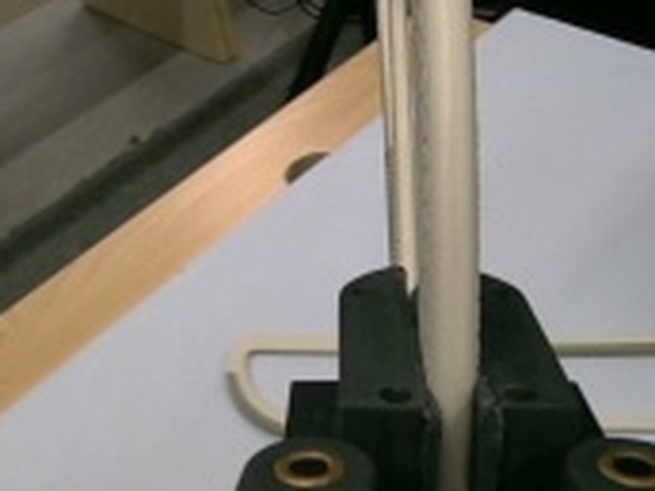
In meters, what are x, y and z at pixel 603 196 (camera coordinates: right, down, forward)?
(0.187, -0.033, 0.558)

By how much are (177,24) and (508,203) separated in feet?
5.00

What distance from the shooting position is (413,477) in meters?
0.08

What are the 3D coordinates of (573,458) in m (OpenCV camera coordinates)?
(0.022, 0.019, 0.074)

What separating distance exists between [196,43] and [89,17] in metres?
0.39

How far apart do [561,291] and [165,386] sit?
0.812ft

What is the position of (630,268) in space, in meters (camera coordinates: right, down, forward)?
(0.188, 0.014, 0.509)

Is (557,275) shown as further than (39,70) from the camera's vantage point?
No

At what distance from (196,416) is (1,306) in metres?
1.09

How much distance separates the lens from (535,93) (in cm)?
64.9

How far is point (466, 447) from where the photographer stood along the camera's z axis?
8.4 centimetres

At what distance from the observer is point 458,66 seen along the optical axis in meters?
0.08

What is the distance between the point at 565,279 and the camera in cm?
51.0

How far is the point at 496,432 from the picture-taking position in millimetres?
79

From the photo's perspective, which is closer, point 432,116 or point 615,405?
point 432,116

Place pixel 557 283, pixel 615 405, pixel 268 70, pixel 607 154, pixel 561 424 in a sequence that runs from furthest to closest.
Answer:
pixel 268 70 → pixel 607 154 → pixel 557 283 → pixel 615 405 → pixel 561 424

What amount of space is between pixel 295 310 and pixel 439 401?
44.1 centimetres

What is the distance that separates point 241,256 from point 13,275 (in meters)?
1.06

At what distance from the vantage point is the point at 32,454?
472 millimetres

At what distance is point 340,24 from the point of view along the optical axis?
163.4 centimetres

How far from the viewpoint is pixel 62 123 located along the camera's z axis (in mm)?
1817

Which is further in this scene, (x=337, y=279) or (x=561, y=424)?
(x=337, y=279)

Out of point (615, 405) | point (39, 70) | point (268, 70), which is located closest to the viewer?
point (615, 405)
